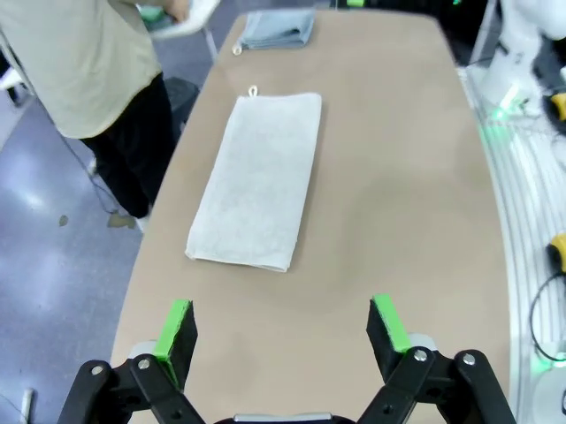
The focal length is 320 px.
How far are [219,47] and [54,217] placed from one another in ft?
5.831

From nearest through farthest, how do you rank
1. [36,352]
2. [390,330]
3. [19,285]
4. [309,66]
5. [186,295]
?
[390,330] < [186,295] < [309,66] < [36,352] < [19,285]

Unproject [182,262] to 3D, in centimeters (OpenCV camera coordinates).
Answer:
(-15.6, 6.9, 48.5)

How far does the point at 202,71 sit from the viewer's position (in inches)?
84.98

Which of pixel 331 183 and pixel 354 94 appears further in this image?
pixel 354 94

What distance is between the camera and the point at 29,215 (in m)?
1.761

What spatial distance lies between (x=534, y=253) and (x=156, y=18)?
126.2 cm

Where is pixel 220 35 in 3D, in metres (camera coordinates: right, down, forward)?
(-0.518, -1.546, 2.376)

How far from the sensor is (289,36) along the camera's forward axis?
71.2 centimetres

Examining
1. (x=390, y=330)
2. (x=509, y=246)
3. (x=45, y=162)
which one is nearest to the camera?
(x=390, y=330)

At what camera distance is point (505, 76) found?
0.648m

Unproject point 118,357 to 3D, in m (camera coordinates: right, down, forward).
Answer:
(-0.252, 0.214, 0.420)

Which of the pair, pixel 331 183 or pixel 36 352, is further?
pixel 36 352

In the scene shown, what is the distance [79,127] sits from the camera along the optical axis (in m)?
0.687

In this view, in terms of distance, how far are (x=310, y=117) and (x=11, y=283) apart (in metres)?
2.144

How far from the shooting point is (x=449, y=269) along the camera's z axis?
1.399ft

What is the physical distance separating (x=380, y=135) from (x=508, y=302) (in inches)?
14.30

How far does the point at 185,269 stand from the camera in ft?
1.572

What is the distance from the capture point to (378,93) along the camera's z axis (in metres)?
0.610

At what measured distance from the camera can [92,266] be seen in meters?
1.520

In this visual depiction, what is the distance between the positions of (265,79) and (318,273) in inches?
17.91

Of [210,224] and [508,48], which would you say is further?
[508,48]

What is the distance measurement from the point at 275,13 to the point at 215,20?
2.229m
